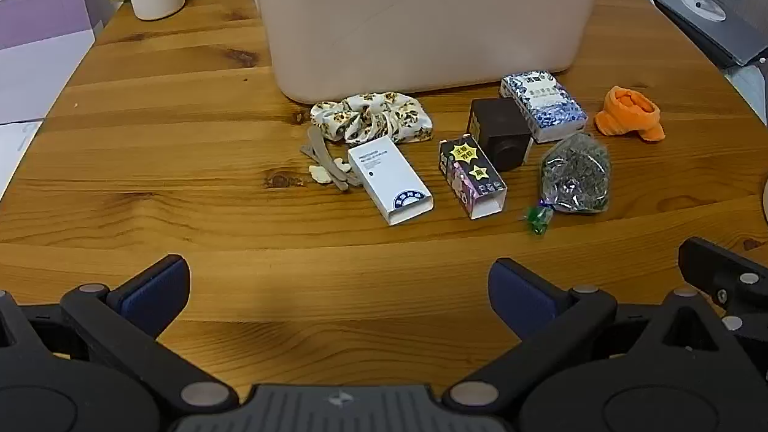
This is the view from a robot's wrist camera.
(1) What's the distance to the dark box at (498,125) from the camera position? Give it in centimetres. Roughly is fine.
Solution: 30 cm.
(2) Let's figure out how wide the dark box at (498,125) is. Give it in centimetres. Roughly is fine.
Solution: 5 cm.
